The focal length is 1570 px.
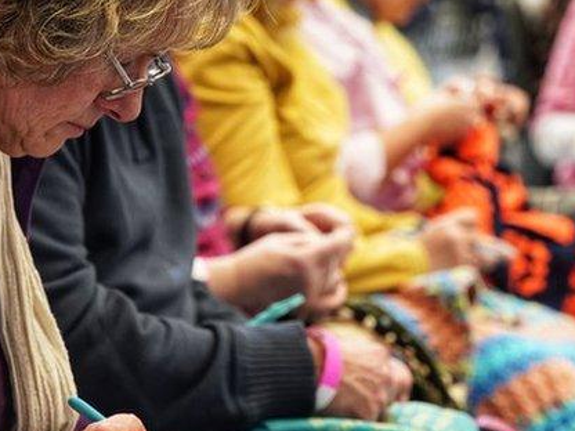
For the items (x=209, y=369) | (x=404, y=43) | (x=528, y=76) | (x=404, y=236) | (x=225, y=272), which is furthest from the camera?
(x=528, y=76)

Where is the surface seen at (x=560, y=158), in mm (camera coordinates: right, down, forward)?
(713, -150, 4091)

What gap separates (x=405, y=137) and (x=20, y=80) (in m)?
1.72

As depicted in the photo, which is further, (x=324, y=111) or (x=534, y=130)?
(x=534, y=130)

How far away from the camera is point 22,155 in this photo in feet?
4.81

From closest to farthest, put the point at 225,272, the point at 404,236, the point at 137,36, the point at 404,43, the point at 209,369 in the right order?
the point at 137,36, the point at 209,369, the point at 225,272, the point at 404,236, the point at 404,43

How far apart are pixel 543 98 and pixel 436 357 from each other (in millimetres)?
2151

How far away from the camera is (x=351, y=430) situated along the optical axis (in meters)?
1.81

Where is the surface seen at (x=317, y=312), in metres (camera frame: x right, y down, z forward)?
(0.04, 0.14, 2.18)

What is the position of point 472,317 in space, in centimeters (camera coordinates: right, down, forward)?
(30, 17, 255)

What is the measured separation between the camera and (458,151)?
10.3 ft

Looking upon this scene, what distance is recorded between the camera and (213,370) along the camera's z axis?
175 cm

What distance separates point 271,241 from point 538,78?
2.80m

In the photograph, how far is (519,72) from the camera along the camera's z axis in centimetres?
483

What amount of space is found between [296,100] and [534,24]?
2.31 m

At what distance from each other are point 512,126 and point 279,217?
1.57 meters

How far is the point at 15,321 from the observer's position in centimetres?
146

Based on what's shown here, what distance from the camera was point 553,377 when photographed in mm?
2494

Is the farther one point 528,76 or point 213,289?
point 528,76

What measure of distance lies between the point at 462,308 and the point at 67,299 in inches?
34.8

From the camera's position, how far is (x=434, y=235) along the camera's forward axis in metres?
2.67

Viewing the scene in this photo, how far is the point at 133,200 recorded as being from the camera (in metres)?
1.81

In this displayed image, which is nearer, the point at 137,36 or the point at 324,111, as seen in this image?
the point at 137,36
